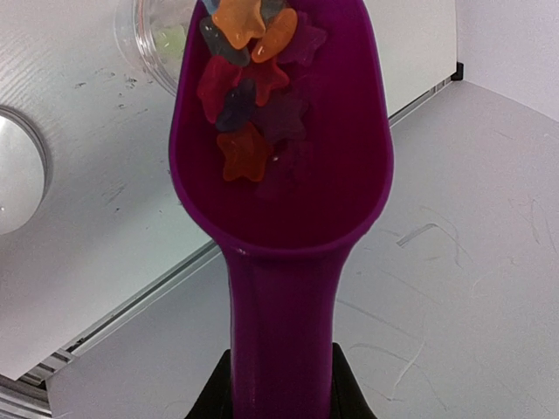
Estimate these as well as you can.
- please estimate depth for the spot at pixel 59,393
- 239 millimetres
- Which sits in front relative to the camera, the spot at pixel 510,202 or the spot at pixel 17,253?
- the spot at pixel 17,253
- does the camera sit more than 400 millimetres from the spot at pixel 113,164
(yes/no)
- no
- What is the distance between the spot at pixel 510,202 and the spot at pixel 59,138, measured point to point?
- 389 millimetres
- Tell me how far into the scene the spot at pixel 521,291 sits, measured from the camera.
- 189 millimetres
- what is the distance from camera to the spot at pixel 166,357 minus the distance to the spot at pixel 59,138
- 94 millimetres
